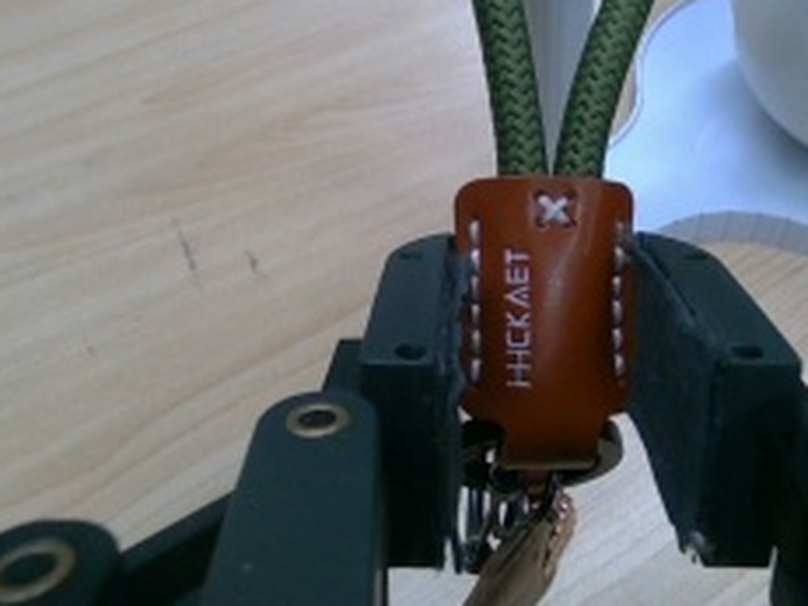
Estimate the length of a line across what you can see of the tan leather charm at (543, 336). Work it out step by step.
Actual size ≈ 3.6 cm
Edge pixels: (543, 176), (543, 467)
Size in pixels = 467 - 176 = 291 px
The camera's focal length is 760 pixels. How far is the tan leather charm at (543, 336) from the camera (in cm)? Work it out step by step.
Distance from the camera = focal length * actual size / size in pixels = 760 * 3.6 / 291 = 9.4 cm
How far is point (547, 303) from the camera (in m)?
0.10
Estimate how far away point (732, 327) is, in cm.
8.1
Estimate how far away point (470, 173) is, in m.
0.31
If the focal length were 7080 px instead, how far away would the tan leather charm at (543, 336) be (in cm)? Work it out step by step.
Distance from the camera = focal length * actual size / size in pixels = 7080 * 3.6 / 291 = 87.6 cm
